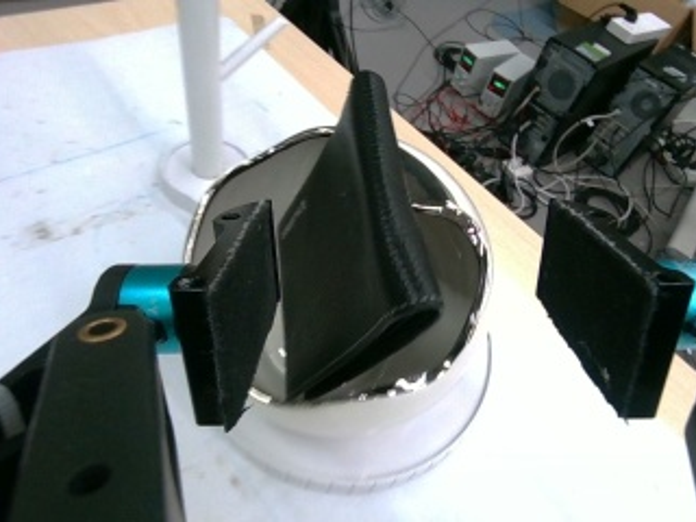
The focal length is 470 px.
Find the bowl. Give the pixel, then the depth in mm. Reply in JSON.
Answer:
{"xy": [455, 359], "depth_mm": 169}

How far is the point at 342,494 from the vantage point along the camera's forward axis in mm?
222

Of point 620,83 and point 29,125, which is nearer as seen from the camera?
point 29,125

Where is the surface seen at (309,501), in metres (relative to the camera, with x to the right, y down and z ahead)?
(-0.017, 0.111, 0.219)

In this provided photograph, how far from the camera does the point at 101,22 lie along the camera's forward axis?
1.455ft

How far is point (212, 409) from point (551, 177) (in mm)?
1525

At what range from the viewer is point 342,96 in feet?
1.413

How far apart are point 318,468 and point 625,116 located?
1.523 metres

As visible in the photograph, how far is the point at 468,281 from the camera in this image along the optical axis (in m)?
0.178

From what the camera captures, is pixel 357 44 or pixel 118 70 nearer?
pixel 118 70

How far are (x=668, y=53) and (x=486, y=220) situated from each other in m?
1.454

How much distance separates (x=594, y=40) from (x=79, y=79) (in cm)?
135.5

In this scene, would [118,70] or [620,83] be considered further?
[620,83]

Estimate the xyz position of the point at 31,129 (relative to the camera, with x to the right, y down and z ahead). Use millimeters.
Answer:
(-214, -89, 329)

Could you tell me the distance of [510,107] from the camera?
153.5 centimetres

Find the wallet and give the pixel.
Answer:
[357,238]

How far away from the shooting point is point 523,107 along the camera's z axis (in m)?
1.398

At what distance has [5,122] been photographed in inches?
12.96

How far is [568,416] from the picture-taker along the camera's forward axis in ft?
0.870
